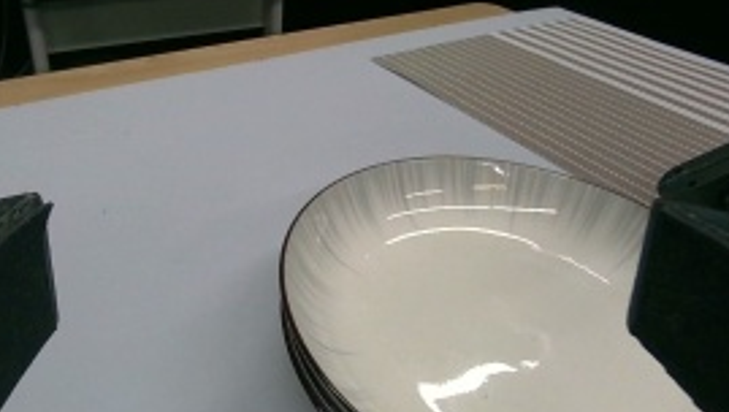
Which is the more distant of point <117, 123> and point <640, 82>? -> point <640, 82>
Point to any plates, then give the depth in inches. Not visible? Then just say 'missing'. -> <467, 296>, 10.6 in
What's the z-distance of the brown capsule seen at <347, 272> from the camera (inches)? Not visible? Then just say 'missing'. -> missing
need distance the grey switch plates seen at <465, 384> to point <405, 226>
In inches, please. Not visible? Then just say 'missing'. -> missing
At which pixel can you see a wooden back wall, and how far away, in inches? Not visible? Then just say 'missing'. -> missing
